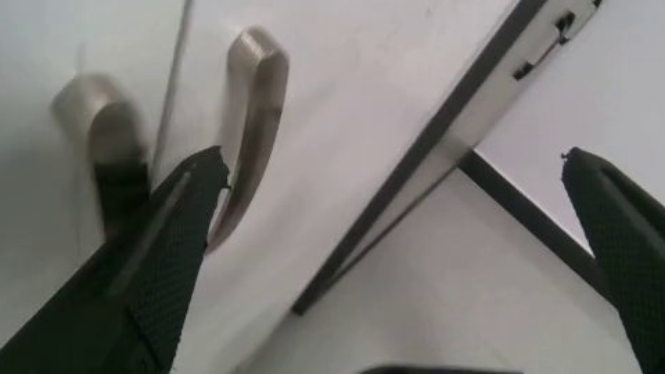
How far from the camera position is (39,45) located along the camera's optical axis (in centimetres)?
11.2

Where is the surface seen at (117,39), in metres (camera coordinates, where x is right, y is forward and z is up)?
(-0.060, 0.128, 0.041)

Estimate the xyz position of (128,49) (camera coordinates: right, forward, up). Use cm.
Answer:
(-5.9, 13.3, 4.0)

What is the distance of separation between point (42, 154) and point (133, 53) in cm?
3.8

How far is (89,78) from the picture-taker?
0.128 metres

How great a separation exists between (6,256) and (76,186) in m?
0.028

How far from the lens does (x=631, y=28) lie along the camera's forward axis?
3.958ft

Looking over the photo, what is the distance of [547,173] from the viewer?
4.703 feet

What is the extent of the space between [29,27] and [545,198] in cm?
147.6

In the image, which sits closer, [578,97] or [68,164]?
[68,164]

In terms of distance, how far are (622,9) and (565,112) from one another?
335mm

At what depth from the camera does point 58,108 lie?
12.6 cm

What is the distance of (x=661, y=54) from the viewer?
119.0 cm

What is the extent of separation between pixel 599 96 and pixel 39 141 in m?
1.511

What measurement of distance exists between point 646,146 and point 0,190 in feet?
5.140

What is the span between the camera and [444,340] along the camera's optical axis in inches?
39.40

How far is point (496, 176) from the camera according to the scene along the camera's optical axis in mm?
1457

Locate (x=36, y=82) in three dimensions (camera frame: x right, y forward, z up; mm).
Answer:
(-74, 117, 26)

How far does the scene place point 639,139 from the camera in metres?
1.299
